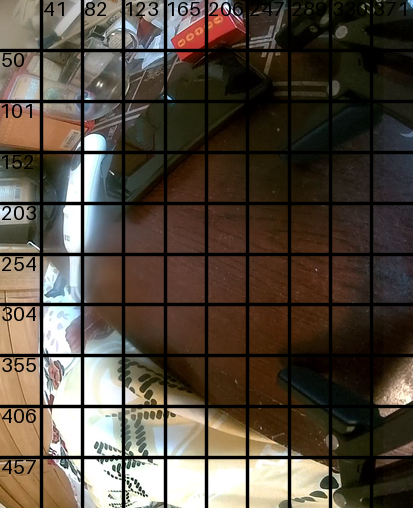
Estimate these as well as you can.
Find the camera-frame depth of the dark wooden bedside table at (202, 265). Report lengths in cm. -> Roughly 14 cm.
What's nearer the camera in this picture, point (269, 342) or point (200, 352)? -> point (269, 342)
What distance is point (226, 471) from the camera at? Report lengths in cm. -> I'd estimate 11 cm.
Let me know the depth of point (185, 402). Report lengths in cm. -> Maybe 13 cm.
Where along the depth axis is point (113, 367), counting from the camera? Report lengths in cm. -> It's roughly 15 cm from the lens.
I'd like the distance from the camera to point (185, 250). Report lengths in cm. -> Somewhere near 15 cm.
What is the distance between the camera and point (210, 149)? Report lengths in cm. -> Around 14 cm.
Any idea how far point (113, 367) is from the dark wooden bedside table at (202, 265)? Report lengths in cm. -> It comes to 10 cm.
